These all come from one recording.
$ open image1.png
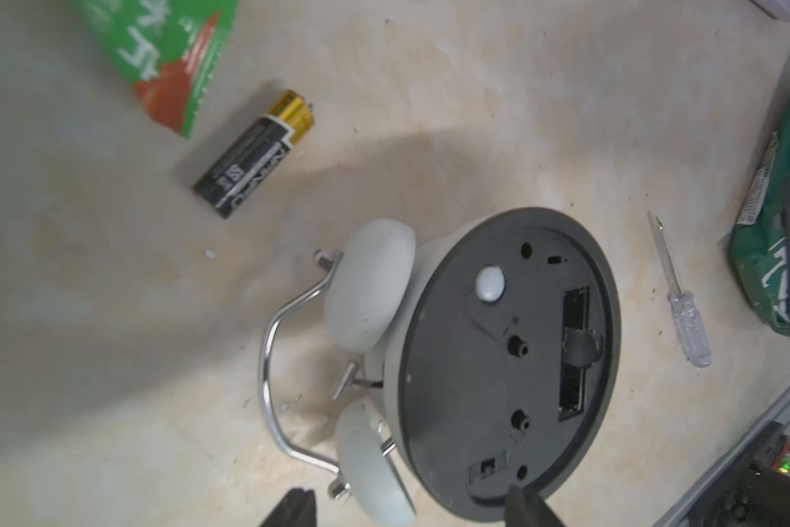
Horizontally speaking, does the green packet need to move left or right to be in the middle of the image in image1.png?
right
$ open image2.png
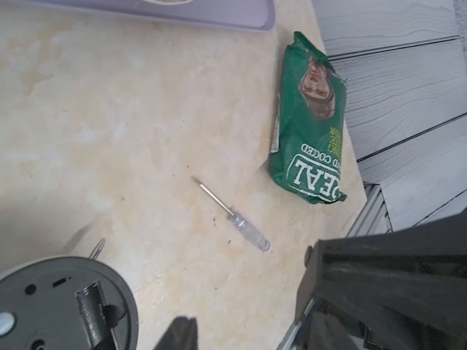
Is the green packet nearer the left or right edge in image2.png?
right
